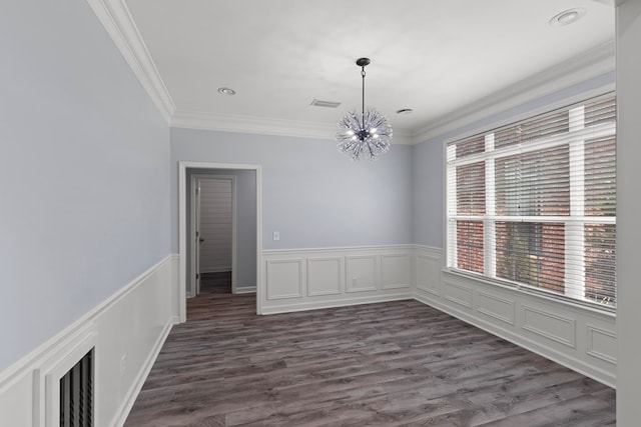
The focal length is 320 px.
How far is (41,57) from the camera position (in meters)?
1.28

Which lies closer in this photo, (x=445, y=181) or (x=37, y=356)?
(x=37, y=356)

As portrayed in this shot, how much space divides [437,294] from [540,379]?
202 centimetres

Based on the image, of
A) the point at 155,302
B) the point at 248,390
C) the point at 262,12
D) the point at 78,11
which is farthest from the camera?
the point at 155,302

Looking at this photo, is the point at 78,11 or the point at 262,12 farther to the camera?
the point at 262,12

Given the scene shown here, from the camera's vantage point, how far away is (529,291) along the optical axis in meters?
3.35

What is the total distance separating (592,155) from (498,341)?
2.08 meters

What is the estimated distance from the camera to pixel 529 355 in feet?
10.4

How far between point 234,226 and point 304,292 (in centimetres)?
201

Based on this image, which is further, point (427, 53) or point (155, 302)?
point (155, 302)

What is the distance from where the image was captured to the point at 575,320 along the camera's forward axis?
2906 millimetres

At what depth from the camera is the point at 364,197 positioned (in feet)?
16.5

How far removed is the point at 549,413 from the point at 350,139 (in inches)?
101

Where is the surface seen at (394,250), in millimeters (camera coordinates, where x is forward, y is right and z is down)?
(5203, 1186, 597)

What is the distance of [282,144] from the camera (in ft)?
15.2

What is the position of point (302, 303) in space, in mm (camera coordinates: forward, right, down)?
(4711, -256, 1315)

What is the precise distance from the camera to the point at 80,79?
161 cm

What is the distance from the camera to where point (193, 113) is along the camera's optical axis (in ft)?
13.7

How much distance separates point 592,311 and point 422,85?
259 cm

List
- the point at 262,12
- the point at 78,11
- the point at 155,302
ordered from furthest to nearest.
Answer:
the point at 155,302 > the point at 262,12 > the point at 78,11

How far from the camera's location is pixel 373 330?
3.87 m

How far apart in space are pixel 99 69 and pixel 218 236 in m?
5.98

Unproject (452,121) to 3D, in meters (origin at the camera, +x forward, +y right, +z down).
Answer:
(4.38, 1.79, -1.25)
